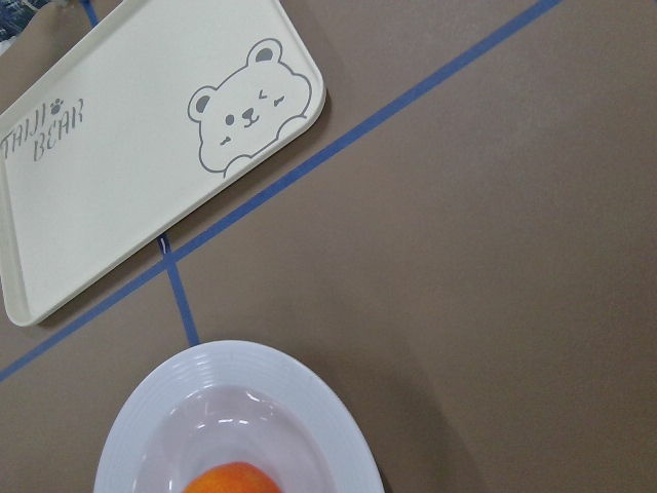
(1) The spot at (453, 349) is it farther from camera than the spot at (255, 71)? Reply YES or NO.
Solution: NO
(2) Where along the depth axis is the spot at (292, 223), counting from the camera? No need to be exact. Tell me briefly.
Solution: Somewhere near 362 millimeters.
(3) How much distance lies between the spot at (255, 71) and the spot at (286, 411), point to point? No need to be exact. Tell me briefly.
Solution: The distance is about 280 millimeters.
(4) I need to know which of the spot at (7, 471) and the spot at (286, 411) is farther from the camera. Tell me briefly.
Solution: The spot at (7, 471) is further.
(5) Roughly how far is the spot at (453, 349) from the spot at (7, 471) in the actual scene? No need to be exact. Tell me briefly.
Solution: Around 425 millimeters, point to point.
(6) I want the one farther from the camera, the spot at (253, 324) or the spot at (619, 306). Tell me briefly.
Solution: Farther: the spot at (253, 324)
(7) Now find how far the spot at (292, 223) is from the spot at (619, 306). No need to be exact. Tell me briefly.
Solution: ~220 millimeters
